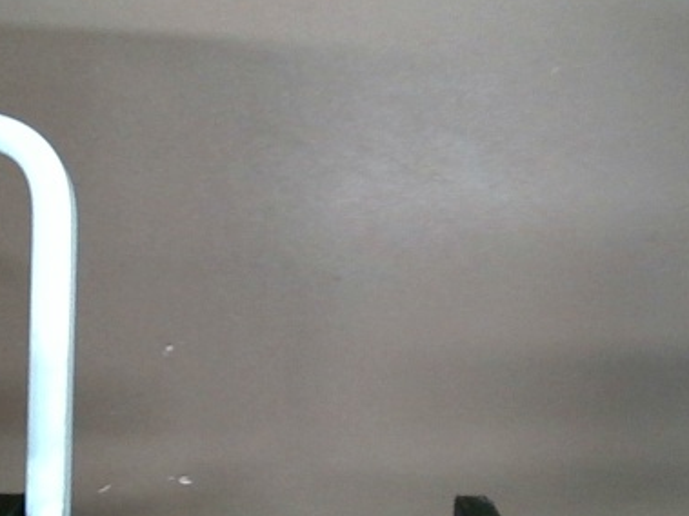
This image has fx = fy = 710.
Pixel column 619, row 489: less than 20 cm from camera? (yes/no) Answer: No.
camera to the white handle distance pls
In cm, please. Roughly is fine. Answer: Roughly 13 cm.
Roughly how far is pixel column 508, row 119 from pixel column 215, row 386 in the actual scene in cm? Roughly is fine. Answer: Roughly 17 cm.
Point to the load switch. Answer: Can't see any load switch.
